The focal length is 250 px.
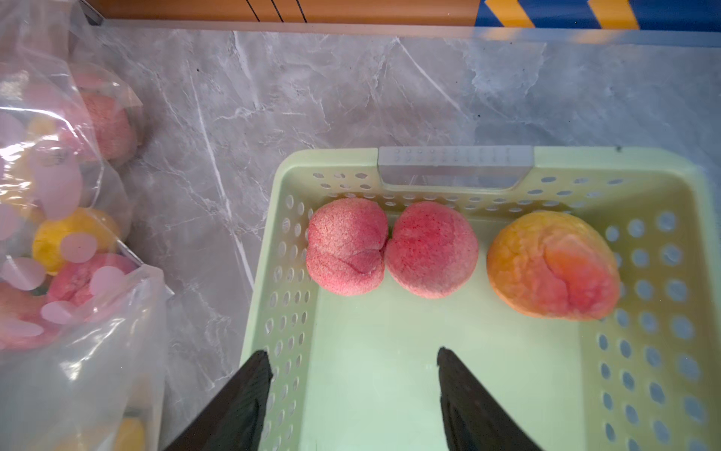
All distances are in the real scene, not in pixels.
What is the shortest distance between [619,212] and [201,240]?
0.34 meters

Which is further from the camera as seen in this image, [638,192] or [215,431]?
[638,192]

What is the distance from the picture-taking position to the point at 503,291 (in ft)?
0.51

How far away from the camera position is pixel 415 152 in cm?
14.3

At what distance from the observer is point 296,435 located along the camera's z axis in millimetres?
194

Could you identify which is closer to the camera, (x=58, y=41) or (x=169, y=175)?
(x=58, y=41)

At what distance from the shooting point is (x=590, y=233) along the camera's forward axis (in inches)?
5.40

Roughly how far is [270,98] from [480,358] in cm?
30.4

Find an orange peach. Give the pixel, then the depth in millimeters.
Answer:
[551,265], 133 millimeters

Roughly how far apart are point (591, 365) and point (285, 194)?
220 mm

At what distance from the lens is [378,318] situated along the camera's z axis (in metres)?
0.20

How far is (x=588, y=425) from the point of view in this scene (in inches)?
6.31

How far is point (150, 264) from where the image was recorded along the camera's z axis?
0.898ft

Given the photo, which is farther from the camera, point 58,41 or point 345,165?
point 58,41

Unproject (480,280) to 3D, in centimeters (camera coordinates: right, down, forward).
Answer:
(9.7, 4.2, 19.2)

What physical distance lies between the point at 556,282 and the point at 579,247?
0.81 inches

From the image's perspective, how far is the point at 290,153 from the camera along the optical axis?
0.860 ft

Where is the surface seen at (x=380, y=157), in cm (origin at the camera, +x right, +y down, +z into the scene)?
(1.7, -3.4, 14.9)
